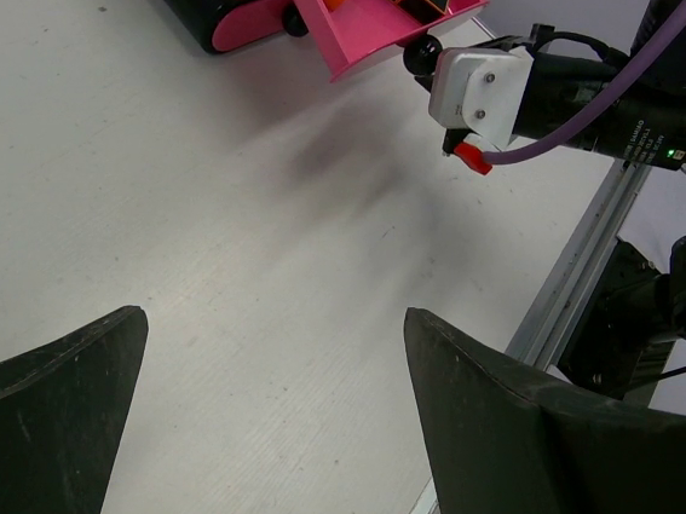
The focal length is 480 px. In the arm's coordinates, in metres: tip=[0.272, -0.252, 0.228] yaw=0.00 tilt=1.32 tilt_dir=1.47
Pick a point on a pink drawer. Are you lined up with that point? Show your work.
Pink drawer: pixel (378, 30)
Spot straight below the gripper: (181, 404)
Error right in the picture ≈ 0.109 m
Error up in the picture ≈ 0.271 m
Picture right, in the arm's axes = (cos(yaw), sin(yaw)) = (cos(0.00), sin(0.00)) = (1.000, 0.000)
Picture up, in the arm's axes = (-sin(yaw), cos(yaw)) = (0.000, 1.000)
Move = error right * picture right + error up * picture up = 0.109 * (1.000, 0.000) + 0.271 * (0.000, 1.000) = (0.109, 0.271) m
Target = tip + move = (0.272, -0.252) + (0.109, 0.271) = (0.381, 0.019) m
Distance to move = sqrt(0.109^2 + 0.271^2) = 0.292 m
Lined up (within 0.02 m)? 0.292 >= 0.02, so no
